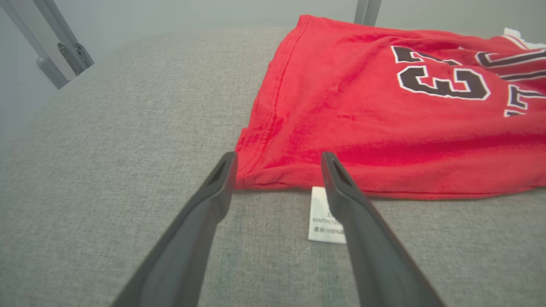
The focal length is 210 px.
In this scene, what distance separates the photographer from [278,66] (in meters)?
0.232

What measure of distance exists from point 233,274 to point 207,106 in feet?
0.479

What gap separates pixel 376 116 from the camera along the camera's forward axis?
17.4cm

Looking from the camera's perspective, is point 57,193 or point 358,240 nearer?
point 358,240

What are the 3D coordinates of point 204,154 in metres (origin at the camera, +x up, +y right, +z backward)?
(-0.006, -0.054, -0.165)

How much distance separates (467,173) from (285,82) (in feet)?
0.546

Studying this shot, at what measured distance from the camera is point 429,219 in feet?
0.415

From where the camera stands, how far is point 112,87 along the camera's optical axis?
245 mm

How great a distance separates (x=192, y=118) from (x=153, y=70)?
12.8 centimetres

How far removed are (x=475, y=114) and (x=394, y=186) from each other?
11.4cm

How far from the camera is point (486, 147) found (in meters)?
0.147

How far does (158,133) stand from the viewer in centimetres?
18.3

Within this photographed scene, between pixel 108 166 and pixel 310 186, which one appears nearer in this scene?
pixel 310 186

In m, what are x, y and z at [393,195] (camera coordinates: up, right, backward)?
(-0.032, 0.078, -0.133)

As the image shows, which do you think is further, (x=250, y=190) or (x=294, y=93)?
(x=294, y=93)

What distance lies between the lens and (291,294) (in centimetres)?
11.0

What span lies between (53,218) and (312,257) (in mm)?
180

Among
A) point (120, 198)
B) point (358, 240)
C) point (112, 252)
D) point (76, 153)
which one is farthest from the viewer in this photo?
point (76, 153)

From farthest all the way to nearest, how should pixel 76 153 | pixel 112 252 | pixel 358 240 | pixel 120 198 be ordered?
1. pixel 76 153
2. pixel 120 198
3. pixel 112 252
4. pixel 358 240

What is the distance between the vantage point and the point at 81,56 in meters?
0.729

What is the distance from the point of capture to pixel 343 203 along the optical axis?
3.08 inches

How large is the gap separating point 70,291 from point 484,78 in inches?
14.70

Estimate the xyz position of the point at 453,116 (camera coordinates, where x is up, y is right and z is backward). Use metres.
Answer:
(0.026, 0.152, -0.171)
